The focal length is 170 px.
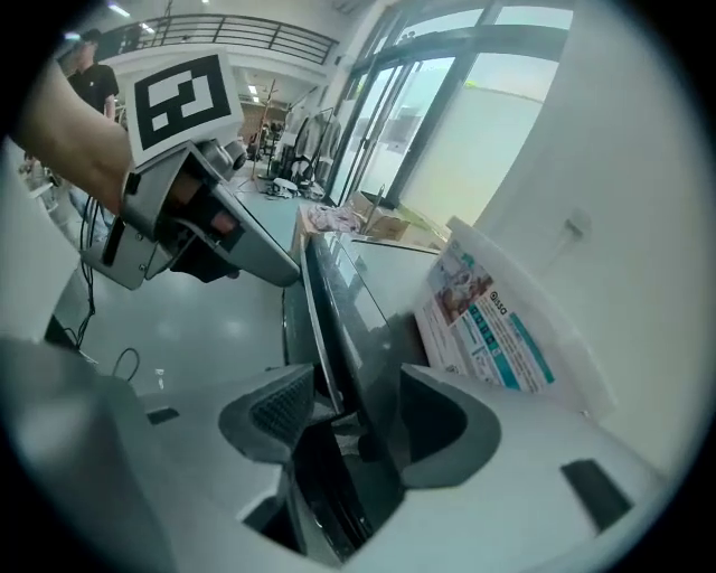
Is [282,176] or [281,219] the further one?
[282,176]

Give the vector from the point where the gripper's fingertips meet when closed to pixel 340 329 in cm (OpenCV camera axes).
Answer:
(-0.5, -1.8, 1.9)

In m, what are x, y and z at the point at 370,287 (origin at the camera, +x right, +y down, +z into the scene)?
(0.014, 0.003, 0.175)

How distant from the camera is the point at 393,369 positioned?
11.4cm

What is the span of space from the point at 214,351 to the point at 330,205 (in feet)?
8.45

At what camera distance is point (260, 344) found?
3.090 feet

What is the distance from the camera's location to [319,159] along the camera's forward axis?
7.833ft

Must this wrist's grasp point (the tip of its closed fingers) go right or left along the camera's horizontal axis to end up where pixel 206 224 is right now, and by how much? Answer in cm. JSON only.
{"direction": "left", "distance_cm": 9.0}

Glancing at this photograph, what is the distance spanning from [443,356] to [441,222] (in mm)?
1350

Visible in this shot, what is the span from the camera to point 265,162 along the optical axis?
3012mm

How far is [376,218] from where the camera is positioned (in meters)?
1.07

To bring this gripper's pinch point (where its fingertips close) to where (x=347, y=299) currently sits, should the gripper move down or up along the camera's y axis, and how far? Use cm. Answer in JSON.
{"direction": "up", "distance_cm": 3.9}

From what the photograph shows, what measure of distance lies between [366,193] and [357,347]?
146.1 cm

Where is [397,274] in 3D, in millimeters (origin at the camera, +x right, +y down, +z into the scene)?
(53, -12, 216)

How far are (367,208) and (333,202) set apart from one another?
66.70 inches

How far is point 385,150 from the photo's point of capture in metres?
1.55

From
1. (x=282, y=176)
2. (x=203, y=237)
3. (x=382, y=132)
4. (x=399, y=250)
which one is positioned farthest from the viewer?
(x=282, y=176)

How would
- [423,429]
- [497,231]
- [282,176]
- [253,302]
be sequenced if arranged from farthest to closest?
[282,176]
[253,302]
[497,231]
[423,429]

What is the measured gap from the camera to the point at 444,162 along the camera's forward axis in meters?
1.07

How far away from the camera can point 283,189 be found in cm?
241.7

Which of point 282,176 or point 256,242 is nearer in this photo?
point 256,242

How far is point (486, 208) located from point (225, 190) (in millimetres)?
935

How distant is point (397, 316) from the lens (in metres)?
0.16

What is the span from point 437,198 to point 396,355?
1.42m

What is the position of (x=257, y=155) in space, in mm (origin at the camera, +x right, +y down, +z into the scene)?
(-2155, -2808, 2814)

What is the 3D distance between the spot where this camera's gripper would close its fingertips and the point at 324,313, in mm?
47
